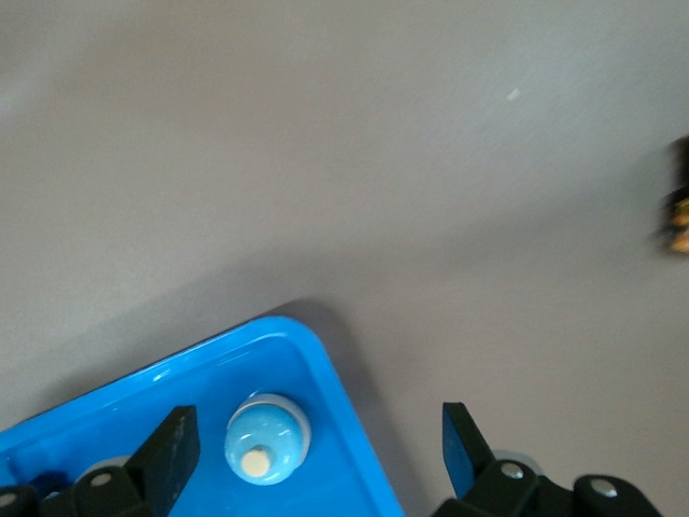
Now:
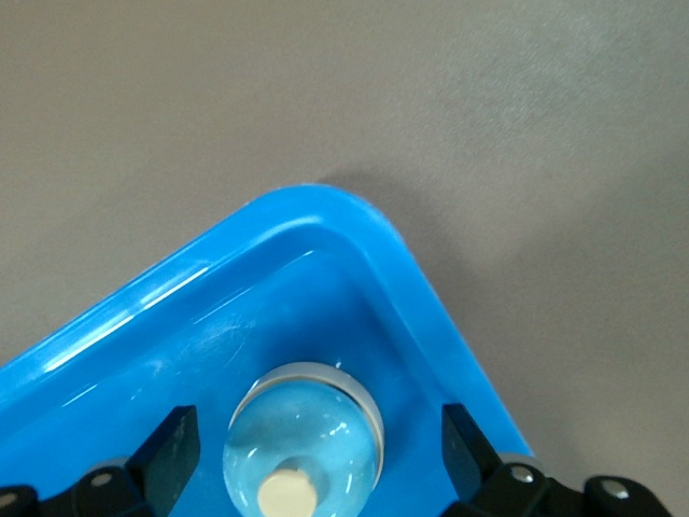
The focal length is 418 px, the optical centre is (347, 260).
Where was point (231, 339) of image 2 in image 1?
[235, 377]
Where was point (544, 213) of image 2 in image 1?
[405, 336]
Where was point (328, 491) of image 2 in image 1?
[275, 462]
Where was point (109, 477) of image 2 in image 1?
on the gripper
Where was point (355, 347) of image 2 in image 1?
[300, 390]
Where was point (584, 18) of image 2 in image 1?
[435, 243]
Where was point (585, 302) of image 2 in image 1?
[420, 383]
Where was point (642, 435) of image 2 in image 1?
[442, 453]
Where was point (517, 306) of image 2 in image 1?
[386, 380]
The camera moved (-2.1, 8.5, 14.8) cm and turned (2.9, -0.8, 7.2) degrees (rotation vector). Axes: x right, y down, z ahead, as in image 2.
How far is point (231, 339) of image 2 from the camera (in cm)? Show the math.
Same point in image 1: (235, 377)
Lens distortion: small
Without the rotation = (235, 377) rotated by (-2.9, 0.8, -7.2) degrees = (256, 413)
Parallax in y = 413 - 339 = 74 px
Pixels from centre = 413 - 260 = 153 px
Depth = (focal length × move down - pixels from centre × move ahead) / parallax = (418 × 8.5 - 153 × 14.8) / 74 = (3553 - 2264.4) / 74 = 1288.6 / 74 = 17.4 cm
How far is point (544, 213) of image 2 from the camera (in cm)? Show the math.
Same point in image 1: (405, 336)
Lens distortion: small
Without the rotation = (405, 336) rotated by (-2.9, 0.8, -7.2) degrees = (422, 350)
Parallax in y = 350 - 213 = 137 px
Pixels from centre = 350 - 260 = 90 px
Depth = (focal length × move down - pixels from centre × move ahead) / parallax = (418 × 8.5 - 90 × 14.8) / 137 = (3553 - 1332) / 137 = 2221 / 137 = 16.2 cm
